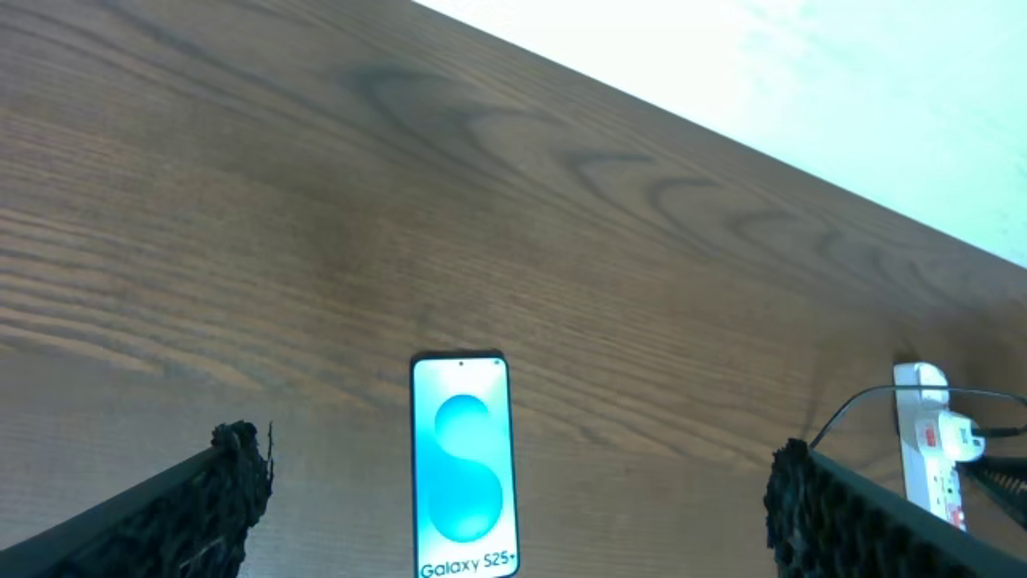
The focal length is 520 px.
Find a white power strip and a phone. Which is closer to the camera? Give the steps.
White power strip: at (933, 479), depth: about 54.3 cm
Phone: at (461, 423), depth: about 38.1 cm
Compare the depths: 38.1 < 54.3
Closer to the camera: phone
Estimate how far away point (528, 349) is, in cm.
42.4
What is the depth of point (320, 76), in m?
0.41
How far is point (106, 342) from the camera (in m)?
0.32
